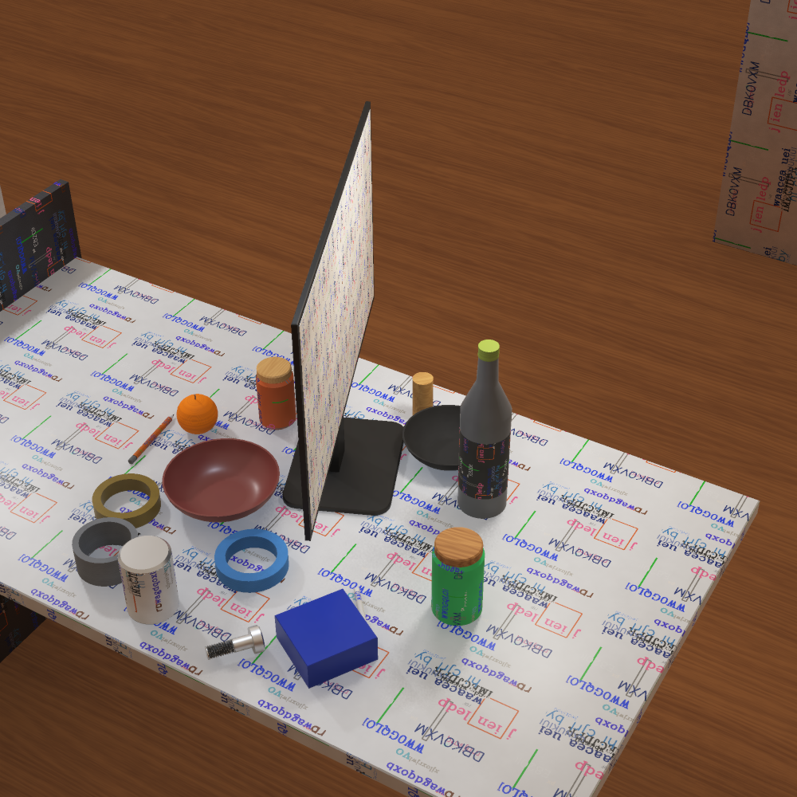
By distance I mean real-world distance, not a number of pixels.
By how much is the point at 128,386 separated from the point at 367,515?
52.4 cm

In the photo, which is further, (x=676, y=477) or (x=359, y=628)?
(x=676, y=477)

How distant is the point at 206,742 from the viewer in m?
2.767

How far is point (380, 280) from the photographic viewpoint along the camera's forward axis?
4.030m

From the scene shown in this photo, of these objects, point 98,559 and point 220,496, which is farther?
point 220,496

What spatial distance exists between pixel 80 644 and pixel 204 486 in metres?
0.933

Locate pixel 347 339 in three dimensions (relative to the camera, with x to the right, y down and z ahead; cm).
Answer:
(-7.8, -8.8, 211.7)

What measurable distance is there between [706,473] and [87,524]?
1777mm

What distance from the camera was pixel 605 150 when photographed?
4622 millimetres

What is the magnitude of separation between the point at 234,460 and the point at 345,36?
3.429m

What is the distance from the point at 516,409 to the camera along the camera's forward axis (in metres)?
3.572

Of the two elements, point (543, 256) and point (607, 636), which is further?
point (543, 256)

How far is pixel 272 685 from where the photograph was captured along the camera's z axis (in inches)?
74.55

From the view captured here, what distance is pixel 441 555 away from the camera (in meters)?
1.900

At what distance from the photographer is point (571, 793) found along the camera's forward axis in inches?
69.18

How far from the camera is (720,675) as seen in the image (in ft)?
9.489

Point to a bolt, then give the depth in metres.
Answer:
(238, 644), 1.917 metres

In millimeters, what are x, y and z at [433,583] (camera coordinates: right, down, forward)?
(48, 256, 1950)
